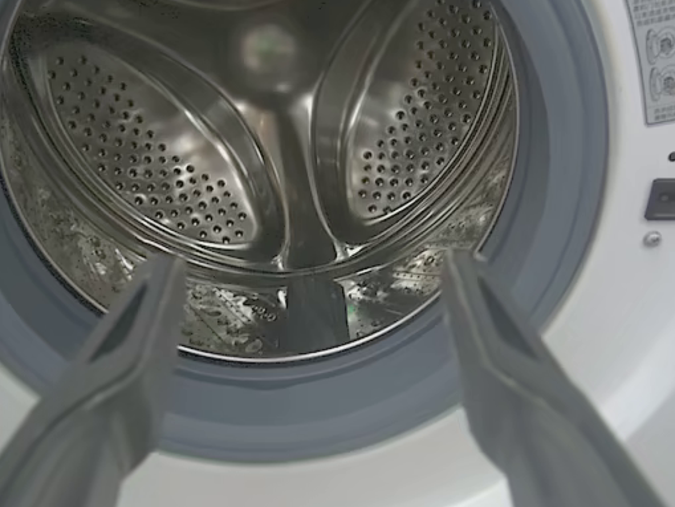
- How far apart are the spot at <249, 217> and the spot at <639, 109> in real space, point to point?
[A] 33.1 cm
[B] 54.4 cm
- [B]
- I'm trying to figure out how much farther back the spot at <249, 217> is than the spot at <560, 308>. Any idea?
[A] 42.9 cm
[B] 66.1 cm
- [A]
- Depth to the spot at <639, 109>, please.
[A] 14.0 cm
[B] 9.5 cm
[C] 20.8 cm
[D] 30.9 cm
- [D]
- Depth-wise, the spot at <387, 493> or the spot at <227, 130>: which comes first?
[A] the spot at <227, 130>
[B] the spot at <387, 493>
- [B]
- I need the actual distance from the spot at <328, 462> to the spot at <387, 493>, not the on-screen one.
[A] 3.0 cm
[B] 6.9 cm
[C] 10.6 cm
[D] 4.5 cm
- [D]
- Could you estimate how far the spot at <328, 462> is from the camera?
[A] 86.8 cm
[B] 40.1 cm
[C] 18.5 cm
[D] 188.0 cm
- [B]
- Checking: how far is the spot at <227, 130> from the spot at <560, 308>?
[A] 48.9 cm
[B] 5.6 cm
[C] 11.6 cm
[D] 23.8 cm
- [A]
